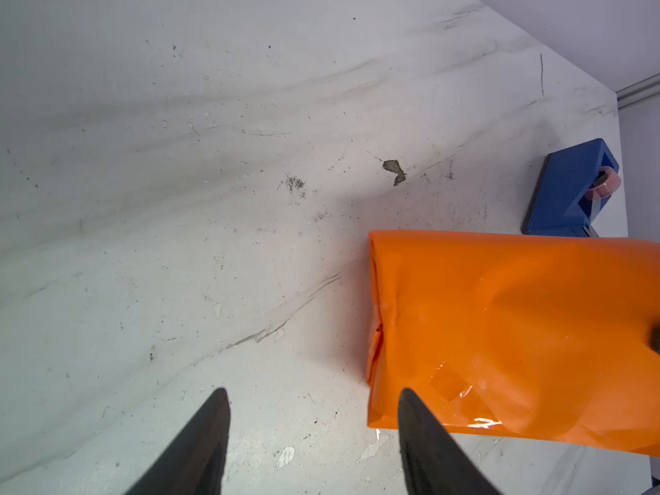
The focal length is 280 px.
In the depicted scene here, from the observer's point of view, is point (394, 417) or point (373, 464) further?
point (373, 464)

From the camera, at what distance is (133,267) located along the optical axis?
198 millimetres

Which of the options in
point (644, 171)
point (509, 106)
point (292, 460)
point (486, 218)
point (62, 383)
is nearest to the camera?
point (62, 383)

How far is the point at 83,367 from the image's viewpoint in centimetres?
18.0

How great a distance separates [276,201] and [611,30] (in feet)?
2.13

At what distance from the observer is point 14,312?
0.17 metres

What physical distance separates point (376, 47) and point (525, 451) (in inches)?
19.72

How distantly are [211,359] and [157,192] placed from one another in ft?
0.41

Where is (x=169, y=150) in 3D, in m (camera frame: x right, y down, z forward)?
(-0.126, -0.071, 0.215)

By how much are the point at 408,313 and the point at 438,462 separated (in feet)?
0.44

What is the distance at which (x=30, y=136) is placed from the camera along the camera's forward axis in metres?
0.18

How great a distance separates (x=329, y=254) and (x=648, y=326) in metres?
0.22

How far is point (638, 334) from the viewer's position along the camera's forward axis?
0.19 metres

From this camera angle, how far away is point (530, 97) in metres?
0.46

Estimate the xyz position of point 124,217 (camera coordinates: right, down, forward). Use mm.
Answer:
(-149, -20, 198)

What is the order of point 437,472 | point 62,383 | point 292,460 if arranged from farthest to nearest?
point 292,460
point 62,383
point 437,472

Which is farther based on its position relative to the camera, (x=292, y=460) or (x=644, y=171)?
(x=644, y=171)

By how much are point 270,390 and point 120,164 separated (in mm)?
200

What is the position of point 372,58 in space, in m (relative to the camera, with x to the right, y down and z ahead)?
(0.047, -0.197, 0.318)

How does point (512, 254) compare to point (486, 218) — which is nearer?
point (512, 254)

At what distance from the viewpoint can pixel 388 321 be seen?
0.650ft

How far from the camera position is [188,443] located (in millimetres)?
70

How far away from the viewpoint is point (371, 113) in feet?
1.02
